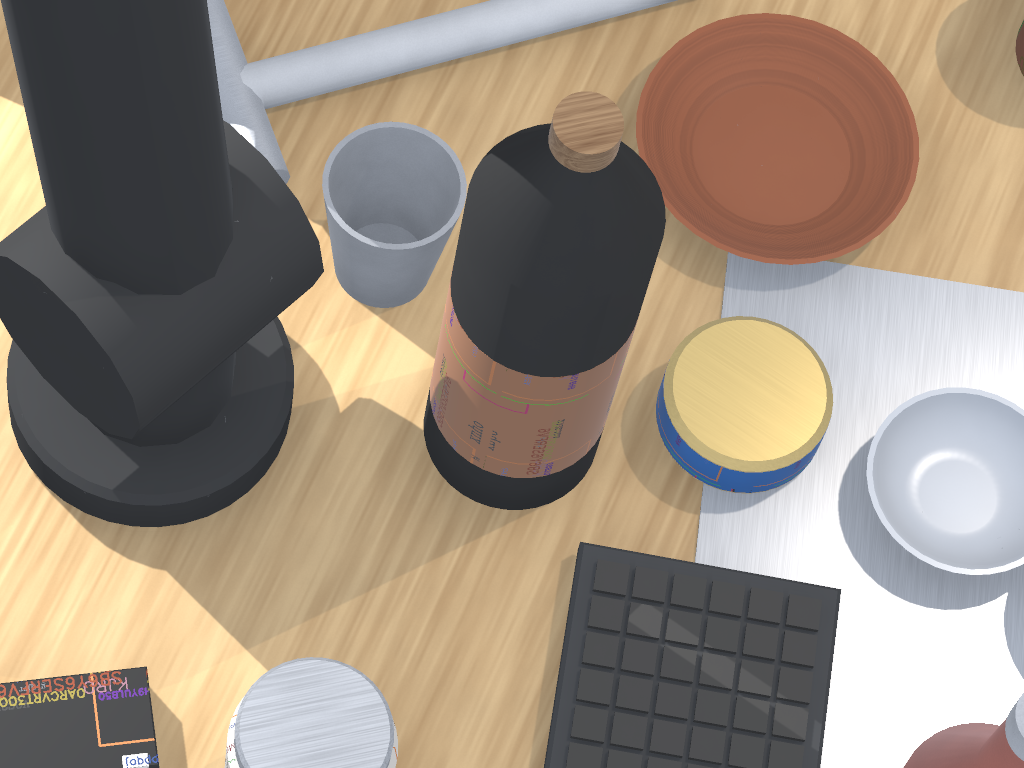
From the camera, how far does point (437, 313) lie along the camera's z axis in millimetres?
1700

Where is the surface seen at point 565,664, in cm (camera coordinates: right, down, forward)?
(2.6, 13.4, 161.0)

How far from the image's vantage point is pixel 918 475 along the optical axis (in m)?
1.68

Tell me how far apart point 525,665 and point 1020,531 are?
10.17 inches

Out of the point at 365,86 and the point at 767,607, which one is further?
the point at 365,86

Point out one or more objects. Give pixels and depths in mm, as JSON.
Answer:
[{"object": "can", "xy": [744, 404], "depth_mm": 1655}, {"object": "bowl", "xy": [952, 480], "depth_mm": 1683}]

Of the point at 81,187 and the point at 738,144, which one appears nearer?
the point at 81,187

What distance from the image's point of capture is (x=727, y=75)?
176.5 cm

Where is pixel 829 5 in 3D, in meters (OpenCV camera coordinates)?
(0.170, -0.203, 1.802)

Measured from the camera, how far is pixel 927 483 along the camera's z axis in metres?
1.68

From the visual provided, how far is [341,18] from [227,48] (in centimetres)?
7.5

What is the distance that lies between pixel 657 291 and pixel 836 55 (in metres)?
0.17

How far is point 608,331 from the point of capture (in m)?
1.49

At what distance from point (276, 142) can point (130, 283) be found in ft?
0.84

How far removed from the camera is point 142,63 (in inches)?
52.67

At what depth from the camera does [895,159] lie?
68.63 inches

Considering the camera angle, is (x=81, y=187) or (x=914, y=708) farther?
(x=914, y=708)

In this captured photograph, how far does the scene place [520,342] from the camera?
149.2 cm
